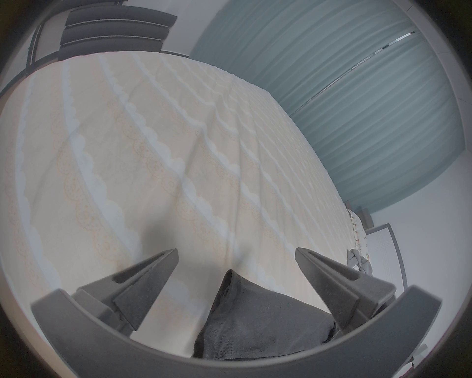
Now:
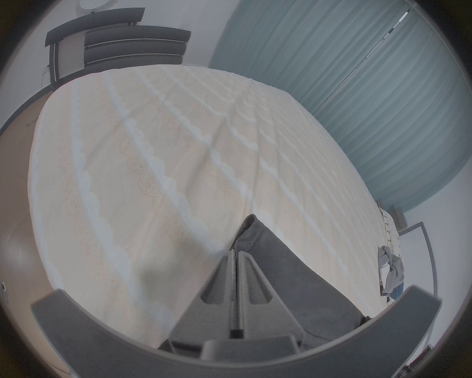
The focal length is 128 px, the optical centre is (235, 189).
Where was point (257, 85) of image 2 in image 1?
[240, 82]
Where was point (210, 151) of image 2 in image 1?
[183, 182]
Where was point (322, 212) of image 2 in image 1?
[300, 232]
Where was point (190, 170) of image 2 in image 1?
[158, 216]
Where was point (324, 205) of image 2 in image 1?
[302, 224]
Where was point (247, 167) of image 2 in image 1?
[227, 198]
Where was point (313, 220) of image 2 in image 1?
[292, 245]
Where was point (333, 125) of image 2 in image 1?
[310, 128]
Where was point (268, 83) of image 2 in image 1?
[250, 79]
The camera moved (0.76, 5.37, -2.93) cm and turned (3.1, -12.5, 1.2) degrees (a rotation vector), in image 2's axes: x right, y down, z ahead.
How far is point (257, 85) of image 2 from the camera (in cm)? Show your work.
Same point in image 1: (240, 82)
Lens distortion: too large to triangulate
Estimated depth ≈ 54.3 cm
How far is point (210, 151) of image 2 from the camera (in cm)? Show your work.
Same point in image 1: (183, 182)
Lens distortion: small
With the camera's turn undone = (183, 182) rotated by (-3.1, 12.5, -1.2) degrees = (213, 190)
Parallax in y = 190 - 151 = 39 px
Pixels from centre = 190 - 189 = 1 px
Depth = (focal length · move down - pixels from centre · move ahead) / parallax = (128 · 5.37 - 1 · (-2.93)) / 39 = (687.36 - (-2.93)) / 39 = 690.29 / 39 = 17.7 cm
